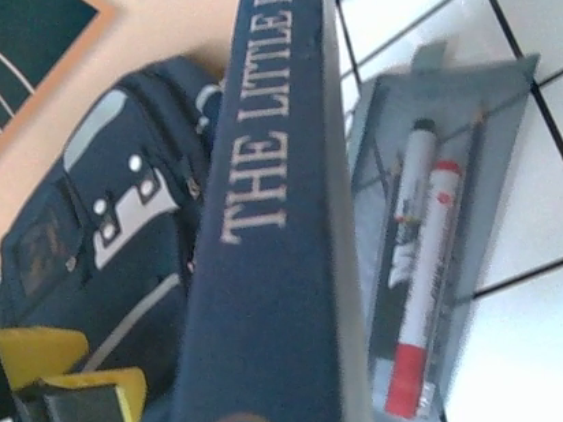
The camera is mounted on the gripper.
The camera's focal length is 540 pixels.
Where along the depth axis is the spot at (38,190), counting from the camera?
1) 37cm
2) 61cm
2) 61cm
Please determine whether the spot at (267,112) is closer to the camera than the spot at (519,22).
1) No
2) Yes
2) Yes
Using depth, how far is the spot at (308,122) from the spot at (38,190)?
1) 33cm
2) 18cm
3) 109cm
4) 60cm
4) 60cm
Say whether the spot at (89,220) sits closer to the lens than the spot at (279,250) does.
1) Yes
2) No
2) No
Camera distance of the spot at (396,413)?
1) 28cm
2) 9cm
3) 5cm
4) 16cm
1) 28cm
